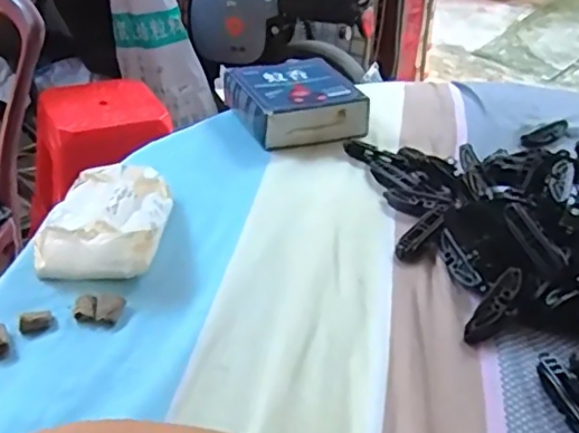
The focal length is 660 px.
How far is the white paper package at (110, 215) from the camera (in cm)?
60.7
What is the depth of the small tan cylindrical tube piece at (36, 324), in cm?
50.6
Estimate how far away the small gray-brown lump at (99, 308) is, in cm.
52.0
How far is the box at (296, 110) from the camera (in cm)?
83.5
